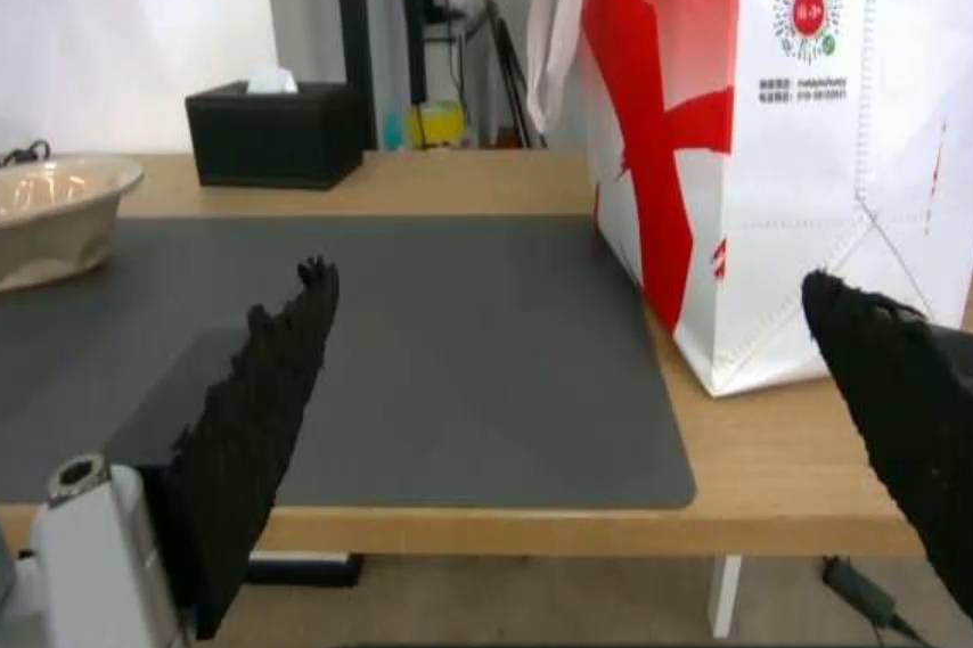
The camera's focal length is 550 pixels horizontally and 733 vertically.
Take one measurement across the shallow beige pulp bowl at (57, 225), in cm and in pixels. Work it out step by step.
Actual size: about 12.3 cm
Opposite edges: (47, 161), (65, 276)
Size in pixels = sqrt((65 - 47)^2 + (276 - 161)^2) = 116 px
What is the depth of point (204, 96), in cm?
75.1
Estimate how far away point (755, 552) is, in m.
0.343
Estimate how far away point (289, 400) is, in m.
0.102
